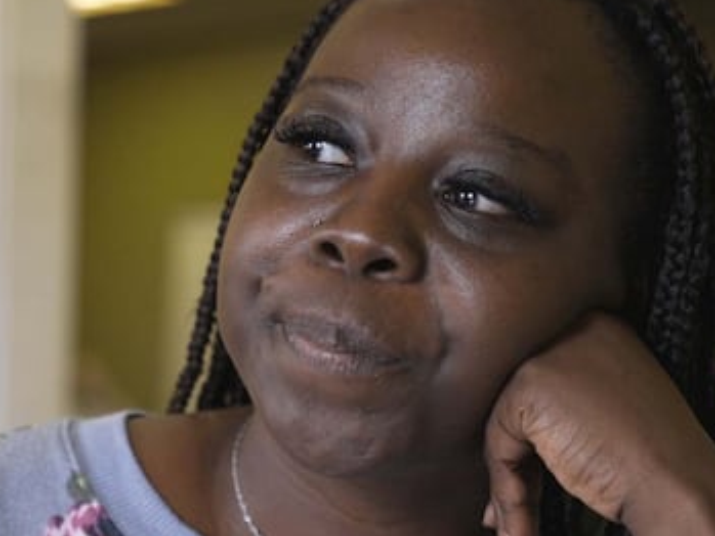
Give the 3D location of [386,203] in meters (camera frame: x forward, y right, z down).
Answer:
(1.10, 0.02, -0.04)

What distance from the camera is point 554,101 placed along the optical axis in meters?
1.14

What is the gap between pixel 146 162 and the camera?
9.28m

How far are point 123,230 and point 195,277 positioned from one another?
55cm

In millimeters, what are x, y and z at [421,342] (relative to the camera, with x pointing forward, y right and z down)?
(1069, 38, 45)

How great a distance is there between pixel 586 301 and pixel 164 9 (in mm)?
7252

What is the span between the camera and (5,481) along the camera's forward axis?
1207mm

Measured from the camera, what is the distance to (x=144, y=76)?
30.4ft

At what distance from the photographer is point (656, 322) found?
4.18 feet

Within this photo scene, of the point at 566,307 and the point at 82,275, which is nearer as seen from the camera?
the point at 566,307

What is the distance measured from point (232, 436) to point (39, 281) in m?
1.66

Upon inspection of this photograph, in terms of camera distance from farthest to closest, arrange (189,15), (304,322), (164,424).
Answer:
(189,15) → (164,424) → (304,322)

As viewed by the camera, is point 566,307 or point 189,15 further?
point 189,15

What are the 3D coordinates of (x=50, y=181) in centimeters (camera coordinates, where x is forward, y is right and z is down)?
(291, -50, -14)

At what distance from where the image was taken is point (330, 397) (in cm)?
108

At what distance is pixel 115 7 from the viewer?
803cm

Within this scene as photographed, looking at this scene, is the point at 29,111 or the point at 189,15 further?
the point at 189,15

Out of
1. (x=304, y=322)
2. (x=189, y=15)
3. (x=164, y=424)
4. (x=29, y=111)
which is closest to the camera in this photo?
(x=304, y=322)

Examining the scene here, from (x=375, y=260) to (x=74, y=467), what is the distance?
0.30 metres

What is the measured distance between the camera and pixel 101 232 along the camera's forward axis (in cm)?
952

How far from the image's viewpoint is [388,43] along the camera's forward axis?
45.4 inches

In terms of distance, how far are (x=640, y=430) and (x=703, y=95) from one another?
0.85 feet

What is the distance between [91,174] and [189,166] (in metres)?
0.69
